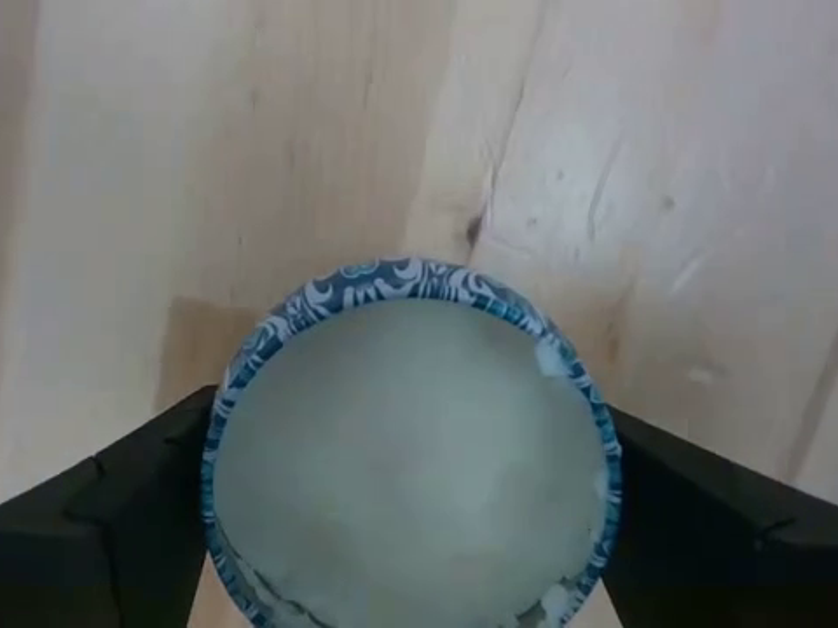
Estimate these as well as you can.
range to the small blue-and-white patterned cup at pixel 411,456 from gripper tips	3 cm
